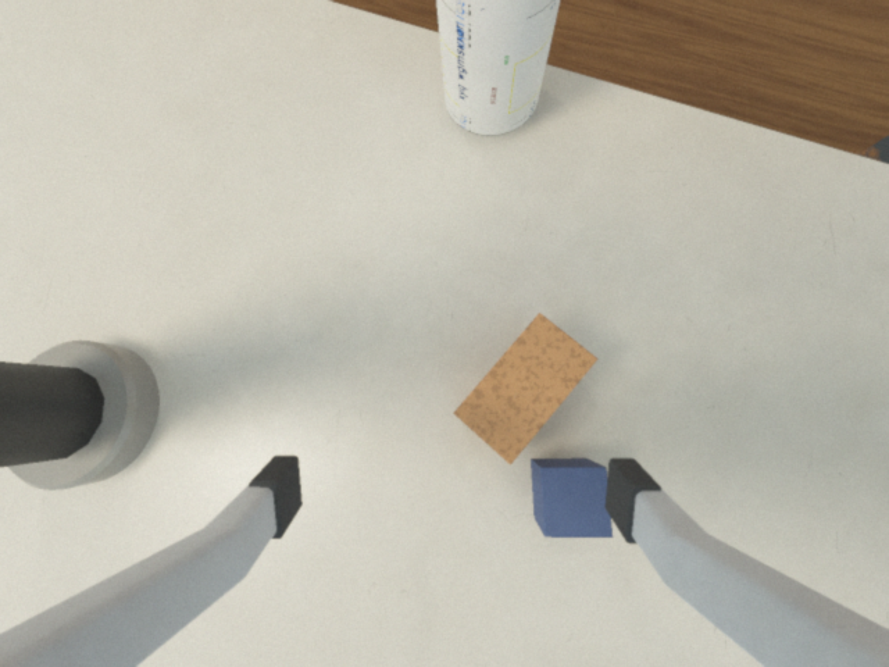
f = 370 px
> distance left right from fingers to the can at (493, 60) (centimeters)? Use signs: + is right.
+2.2
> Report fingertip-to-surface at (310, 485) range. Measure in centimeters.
14.9
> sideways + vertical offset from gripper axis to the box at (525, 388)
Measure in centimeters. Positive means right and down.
(+3.6, -0.5)
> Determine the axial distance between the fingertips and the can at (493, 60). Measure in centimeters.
12.4
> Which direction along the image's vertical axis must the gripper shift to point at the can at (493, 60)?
up
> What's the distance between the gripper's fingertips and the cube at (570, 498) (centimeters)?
10.0
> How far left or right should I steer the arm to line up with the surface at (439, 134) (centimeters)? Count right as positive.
-1.0
